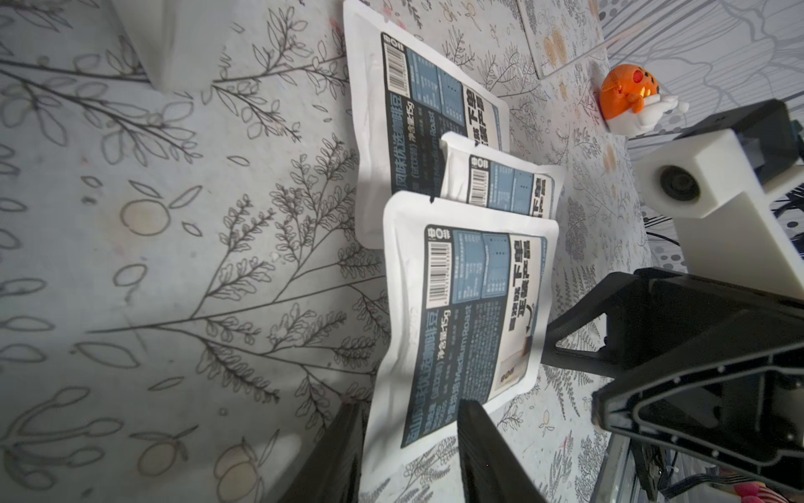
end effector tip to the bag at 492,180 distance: 9.5 cm
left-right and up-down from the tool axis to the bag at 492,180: 3.9 cm to the right, 5.8 cm up
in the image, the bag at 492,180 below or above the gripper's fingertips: Above
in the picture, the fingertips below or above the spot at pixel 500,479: Above
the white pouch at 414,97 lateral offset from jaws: 0.4 cm to the right
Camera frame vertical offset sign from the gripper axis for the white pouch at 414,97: Up
